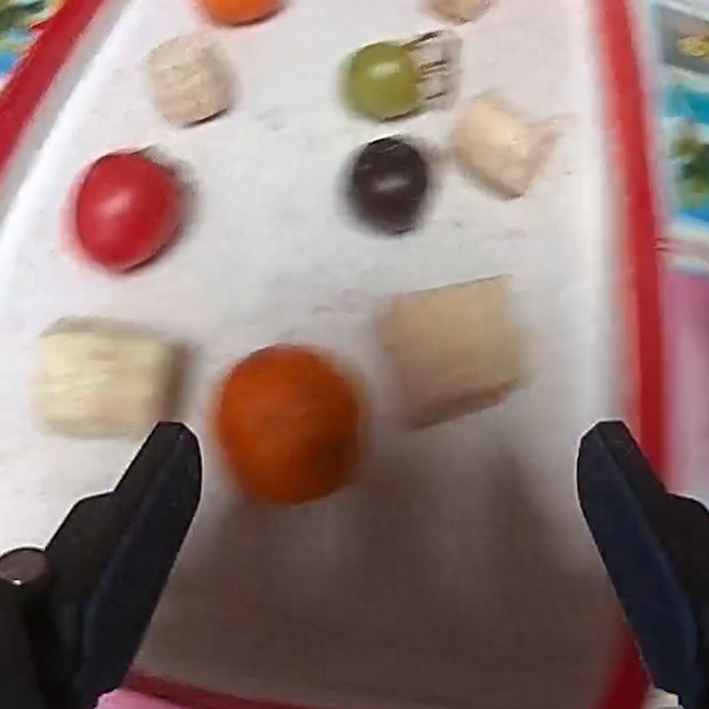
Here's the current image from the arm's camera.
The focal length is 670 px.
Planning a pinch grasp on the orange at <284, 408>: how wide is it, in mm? Approx. 31 mm
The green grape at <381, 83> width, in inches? Approx. 0.9 in
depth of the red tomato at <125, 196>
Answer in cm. Approx. 16.6 cm
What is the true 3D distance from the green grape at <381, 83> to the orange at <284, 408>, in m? Approx. 0.112 m
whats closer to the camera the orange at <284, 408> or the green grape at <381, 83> The orange
